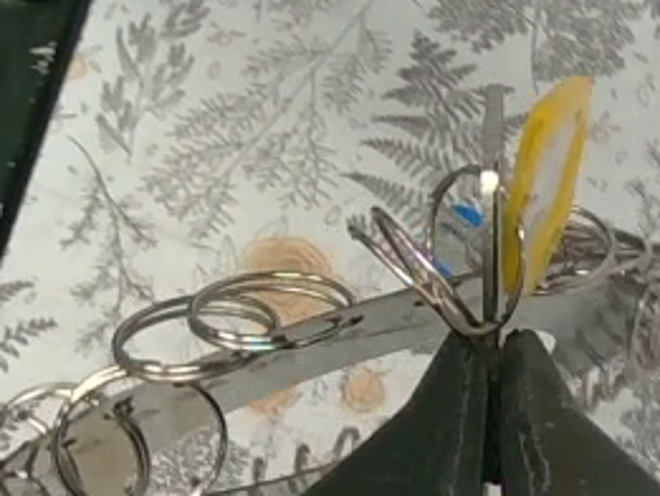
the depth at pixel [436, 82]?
0.459 metres.
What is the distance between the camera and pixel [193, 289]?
0.425 metres.
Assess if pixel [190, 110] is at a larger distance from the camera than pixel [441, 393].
Yes.
